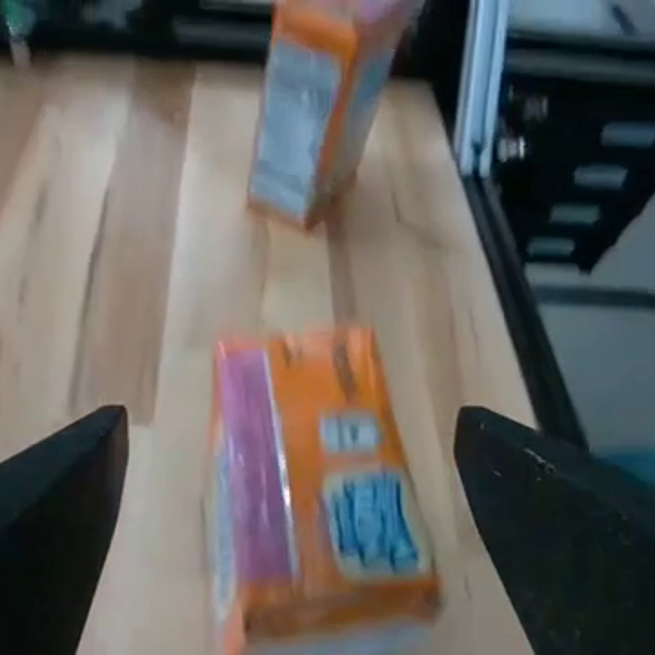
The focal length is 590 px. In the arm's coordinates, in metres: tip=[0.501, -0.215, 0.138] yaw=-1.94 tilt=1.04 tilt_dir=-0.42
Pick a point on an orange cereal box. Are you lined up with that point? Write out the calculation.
Orange cereal box: pixel (317, 483)
Going straight down, the gripper lands at: (283, 491)
Offset right in the picture: about 0.007 m
Offset up in the picture: about 0.002 m
Picture right, in the arm's axes = (cos(yaw), sin(yaw)) = (cos(-1.94), sin(-1.94)) = (-0.361, -0.933)
Picture up, in the arm's axes = (-sin(yaw), cos(yaw)) = (0.933, -0.361)
Move = offset right * picture right + offset up * picture up = 0.007 * (-0.361, -0.933) + 0.002 * (0.933, -0.361) = (-0.001, -0.007) m
Target = tip + move = (0.501, -0.215) + (-0.001, -0.007) = (0.500, -0.222) m
Distance to move = sqrt((-0.001)^2 + (-0.007)^2) = 0.007 m
Lined up (within 0.02 m)? 0.007 < 0.02, so yes
